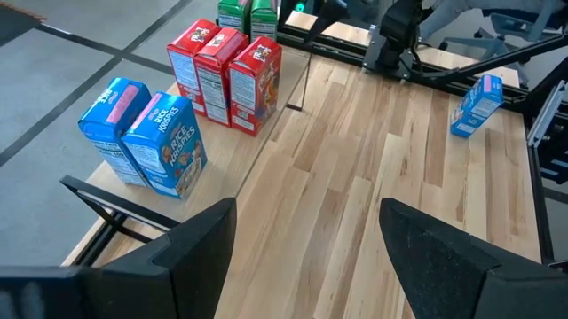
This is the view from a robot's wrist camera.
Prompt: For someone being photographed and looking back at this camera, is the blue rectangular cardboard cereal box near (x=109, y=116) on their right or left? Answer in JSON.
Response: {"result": "right"}

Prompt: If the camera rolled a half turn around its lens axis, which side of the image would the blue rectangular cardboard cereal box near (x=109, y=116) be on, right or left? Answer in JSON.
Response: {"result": "right"}

